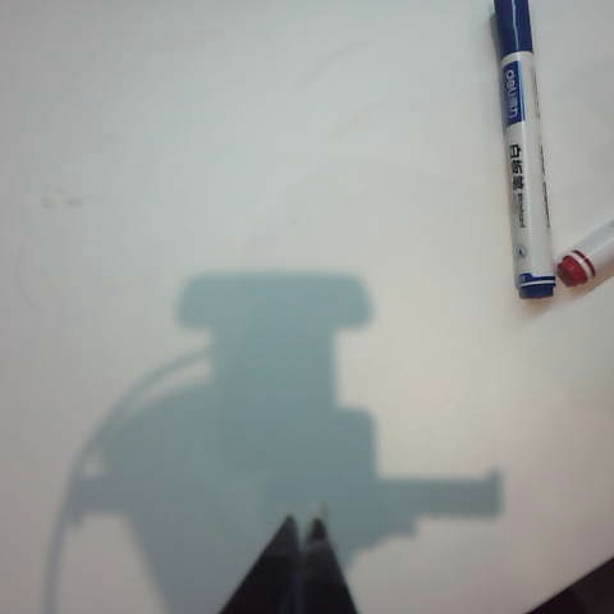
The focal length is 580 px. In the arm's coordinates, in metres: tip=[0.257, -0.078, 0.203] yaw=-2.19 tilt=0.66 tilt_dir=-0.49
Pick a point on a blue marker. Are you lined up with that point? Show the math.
Blue marker: at (522, 142)
Spot straight below the gripper: (374, 445)
Gap right in the image ≈ 0.067 m
Gap up in the image ≈ 0.140 m
Image right, in the arm's axes = (cos(yaw), sin(yaw)) = (cos(-2.19), sin(-2.19)) = (-0.580, -0.814)
Image up, in the arm's axes = (-sin(yaw), cos(yaw)) = (0.814, -0.580)
Move = gap right × image right + gap up × image up = 0.067 × (-0.580, -0.814) + 0.140 × (0.814, -0.580) = (0.075, -0.136) m
Goal = tip + move = (0.257, -0.078) + (0.075, -0.136) = (0.332, -0.214) m
Length of the move = √(0.075² + (-0.136)²) = 0.155 m
Lined up (within 0.02 m)? 0.155 ≥ 0.02, so no
